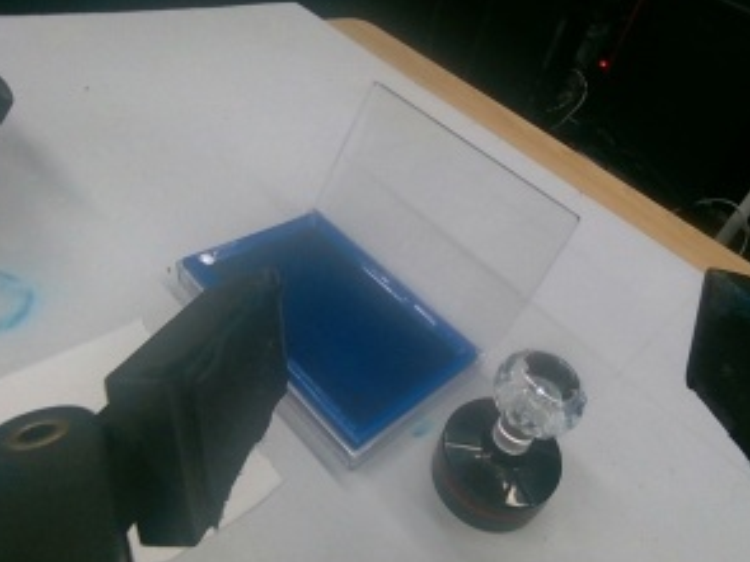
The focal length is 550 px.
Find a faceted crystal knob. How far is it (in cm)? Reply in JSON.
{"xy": [540, 397], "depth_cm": 19.5}
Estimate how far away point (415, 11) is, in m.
1.461
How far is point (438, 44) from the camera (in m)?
1.514
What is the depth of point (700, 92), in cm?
168.1
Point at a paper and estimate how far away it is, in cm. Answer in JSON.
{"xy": [62, 380], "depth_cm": 22.9}
